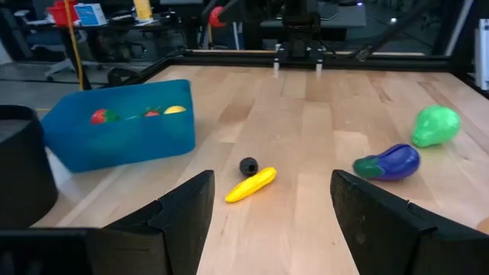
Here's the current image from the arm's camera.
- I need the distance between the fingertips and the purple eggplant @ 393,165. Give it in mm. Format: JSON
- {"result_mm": 212}
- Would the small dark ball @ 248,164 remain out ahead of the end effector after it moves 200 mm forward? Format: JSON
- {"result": false}
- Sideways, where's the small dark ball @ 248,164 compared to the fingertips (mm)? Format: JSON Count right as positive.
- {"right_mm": -9}
